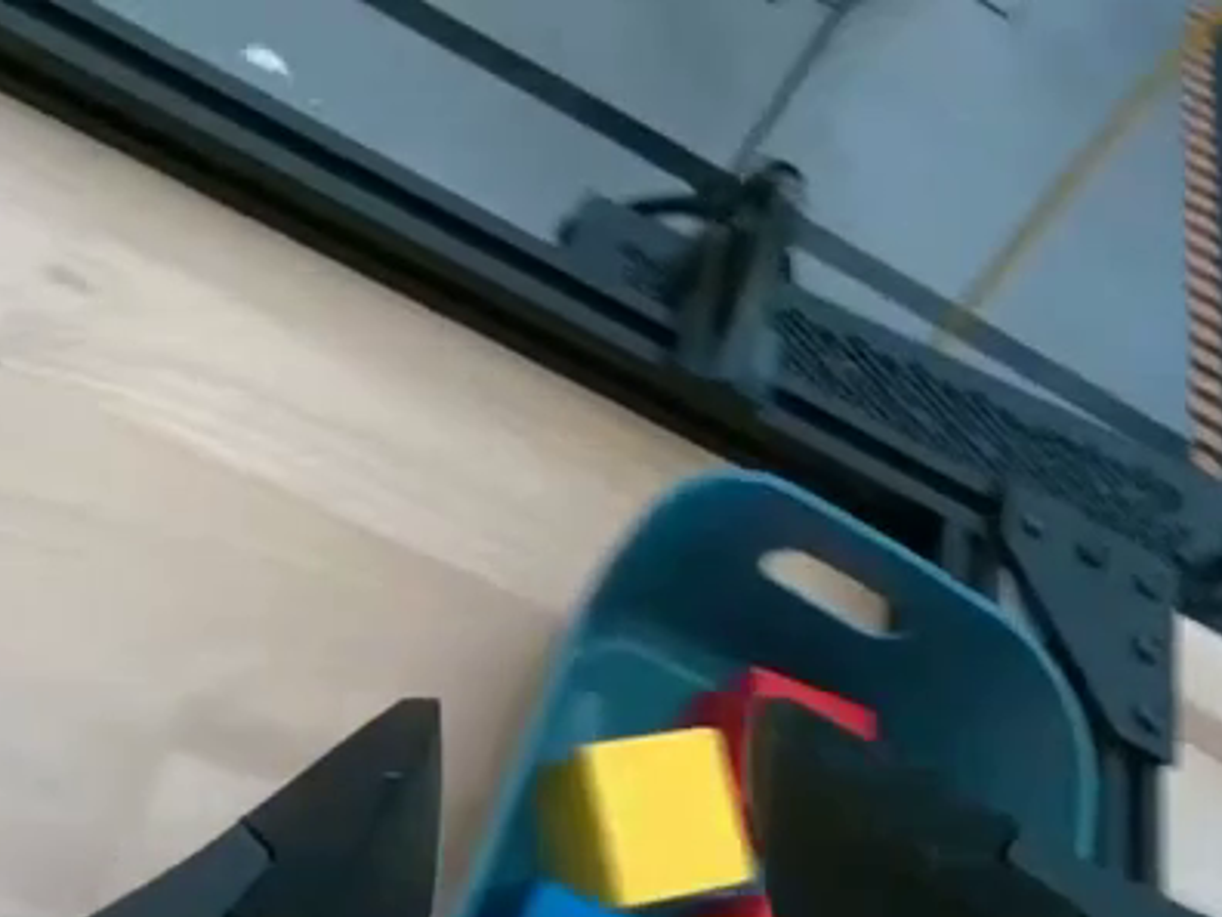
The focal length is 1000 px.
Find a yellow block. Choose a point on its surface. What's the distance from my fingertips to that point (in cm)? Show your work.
Where the fingertips would meet: at (598, 729), depth ≈ 10.9 cm
Yellow block: at (646, 810), depth ≈ 18.7 cm
Ahead = object depth - fingertip depth = 18.7 - 10.9 = 7.8 cm
Right of the fingertips ≈ 1.7 cm
Down from the fingertips ≈ 2.9 cm
Straight-line distance = √(ahead² + right² + down²) = √(7.8² + 1.7² + 2.9²) = 8.5 cm
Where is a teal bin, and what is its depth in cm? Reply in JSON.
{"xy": [958, 668], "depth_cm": 20.9}
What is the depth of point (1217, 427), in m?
1.855
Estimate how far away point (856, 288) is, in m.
1.635
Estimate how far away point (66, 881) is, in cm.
17.8
